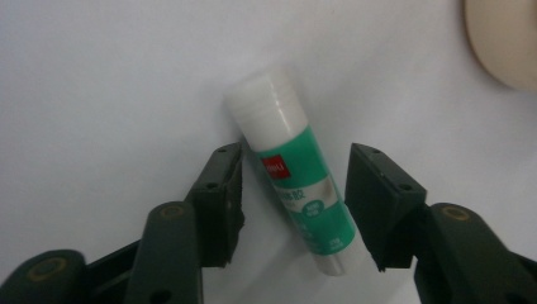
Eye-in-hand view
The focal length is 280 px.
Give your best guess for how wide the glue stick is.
The glue stick is approximately 2.3 centimetres in width.
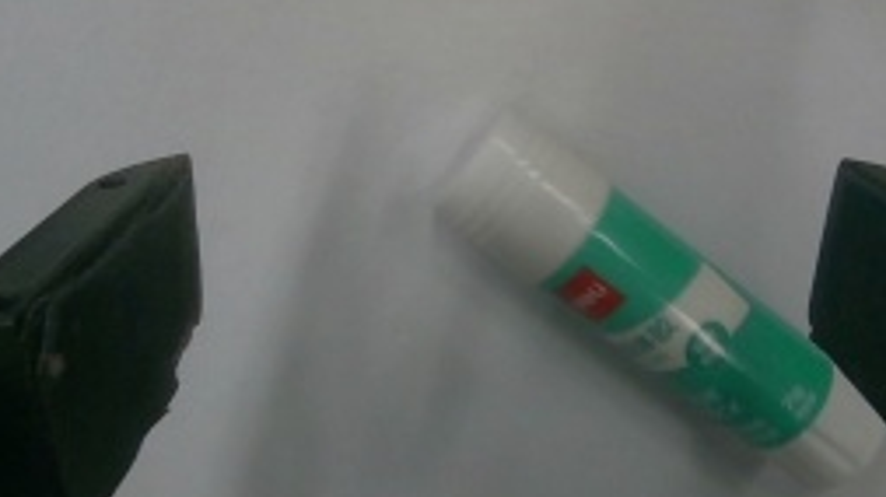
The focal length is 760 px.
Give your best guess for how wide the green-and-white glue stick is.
The green-and-white glue stick is approximately 2.2 centimetres in width.
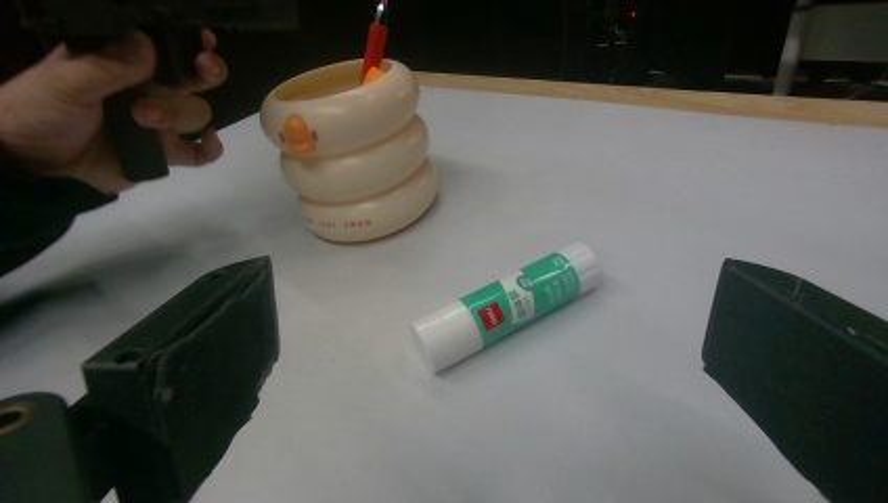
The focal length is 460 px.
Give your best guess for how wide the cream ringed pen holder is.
The cream ringed pen holder is approximately 9.3 centimetres in width.
